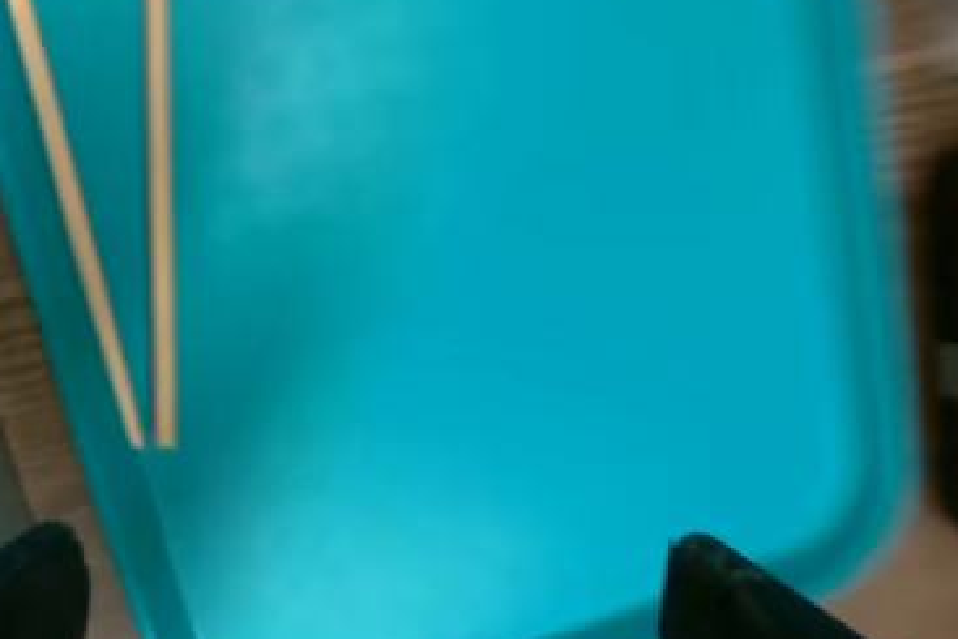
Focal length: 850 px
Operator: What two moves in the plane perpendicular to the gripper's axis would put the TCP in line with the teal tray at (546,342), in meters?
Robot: Move the gripper 0.063 m to the right and 0.091 m down.
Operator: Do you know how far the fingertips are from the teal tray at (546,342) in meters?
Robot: The teal tray at (546,342) is 0.229 m away.
